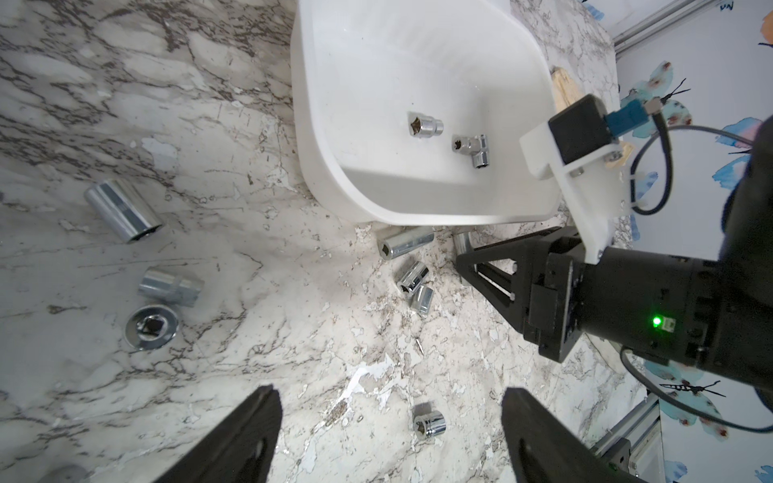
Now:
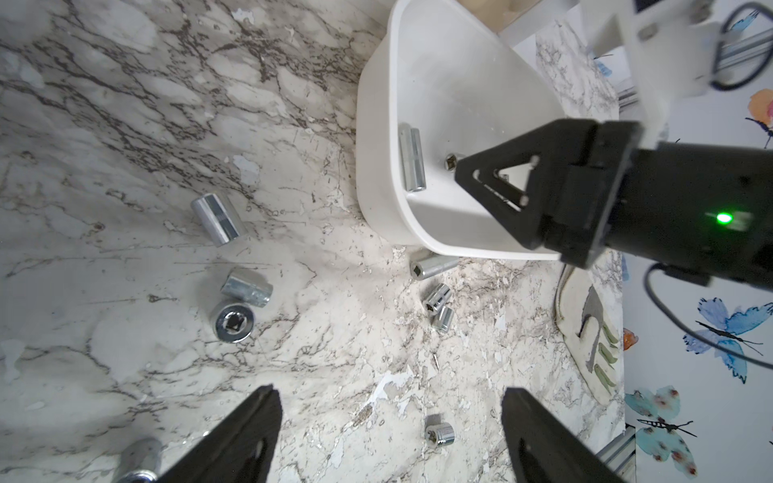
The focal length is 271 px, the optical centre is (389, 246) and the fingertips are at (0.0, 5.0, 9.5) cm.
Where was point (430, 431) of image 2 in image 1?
[419, 422]
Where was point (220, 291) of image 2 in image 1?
[137, 293]
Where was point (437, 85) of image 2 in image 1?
[391, 40]
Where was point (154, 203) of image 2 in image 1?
[43, 201]
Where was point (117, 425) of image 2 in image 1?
[26, 455]
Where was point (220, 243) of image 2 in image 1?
[126, 239]
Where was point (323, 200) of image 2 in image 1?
[262, 181]
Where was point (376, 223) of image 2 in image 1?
[328, 202]
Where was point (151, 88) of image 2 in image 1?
[23, 67]
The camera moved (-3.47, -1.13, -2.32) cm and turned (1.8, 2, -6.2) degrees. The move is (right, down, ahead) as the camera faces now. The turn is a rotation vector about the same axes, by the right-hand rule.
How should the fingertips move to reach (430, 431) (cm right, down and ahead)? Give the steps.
In image 1: (419, 422)
Lens distortion: small
Without the rotation = (419, 422) rotated by (-1.8, -2, 6.2) degrees = (390, 436)
Parallax in x = 390 - 430 = -40 px
Pixels from centre = 390 - 389 = 1 px
Depth = (focal length * move right - pixels from centre * move ahead) / parallax = (271 * (-3.47) - 1 * (-2.32)) / (-40) = (-940.37 - (-2.32)) / (-40) = -938.05 / (-40) = 23.5 cm
Right of the camera ≈ 3.5 cm
Down from the camera ≈ 15.1 cm
Offset = (right, down, depth) - fingertips = (3.5, 15.1, 23.5) - (0.0, 5.0, 9.5) = (3.5, 10.1, 14.0) cm
Is that point where the fingertips would close? no
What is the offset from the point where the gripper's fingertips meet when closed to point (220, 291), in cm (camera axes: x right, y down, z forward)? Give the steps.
In image 1: (137, 293)
Lens distortion: small
Without the rotation = (137, 293) rotated by (-1.8, -2, 6.2) degrees = (113, 274)
Parallax in x = 113 - 220 = -107 px
Pixels from centre = 113 - 389 = -276 px
Depth = (focal length * move right - pixels from centre * move ahead) / parallax = (271 * (-3.47) - (-276) * (-2.32)) / (-107) = (-940.37 - 640.32) / (-107) = -1580.69 / (-107) = 14.8 cm
Right of the camera ≈ -9.3 cm
Down from the camera ≈ 2.3 cm
Offset = (right, down, depth) - fingertips = (-9.3, 2.3, 14.8) - (0.0, 5.0, 9.5) = (-9.3, -2.7, 5.3) cm
Is that point where the fingertips would close? no
